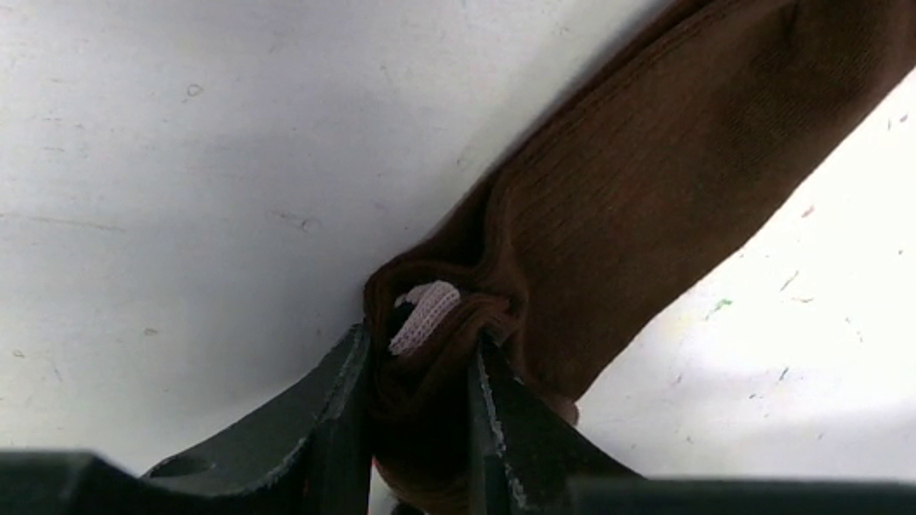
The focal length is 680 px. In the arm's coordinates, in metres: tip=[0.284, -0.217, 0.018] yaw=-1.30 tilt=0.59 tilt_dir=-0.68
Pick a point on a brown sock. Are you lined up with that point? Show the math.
Brown sock: at (697, 153)
Spot straight below the gripper: (424, 342)
Gap right in the image ≈ 0.080 m
Gap up in the image ≈ 0.028 m
Image right, in the arm's axes = (cos(yaw), sin(yaw)) = (cos(-1.30), sin(-1.30)) = (0.267, -0.964)
Image up, in the arm's axes = (-sin(yaw), cos(yaw)) = (0.964, 0.267)
Move = gap right × image right + gap up × image up = 0.080 × (0.267, -0.964) + 0.028 × (0.964, 0.267) = (0.048, -0.070) m
Goal = tip + move = (0.284, -0.217) + (0.048, -0.070) = (0.332, -0.287) m
Distance to move = √(0.048² + (-0.070)²) = 0.085 m
Lined up (within 0.02 m)? 0.085 ≥ 0.02, so no
